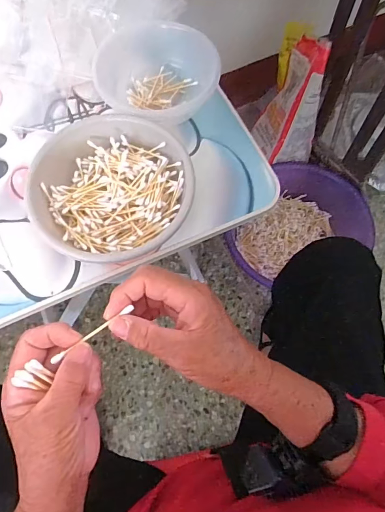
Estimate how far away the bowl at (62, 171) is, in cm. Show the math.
Opposite edges: (25, 190), (195, 190)
Physical size ~ 21.0 cm
Apparent size = 195 - 25 = 170 px
Focal length ~ 370 px
Distance from the camera = focal length * physical size / apparent size = 370 * 21.0 / 170 = 45.7 cm
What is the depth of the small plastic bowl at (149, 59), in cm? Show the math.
Opposite edges: (93, 71), (221, 71)
Physical size ~ 18.1 cm
Apparent size = 221 - 93 = 128 px
Distance from the camera = focal length * physical size / apparent size = 370 * 18.1 / 128 = 52.3 cm
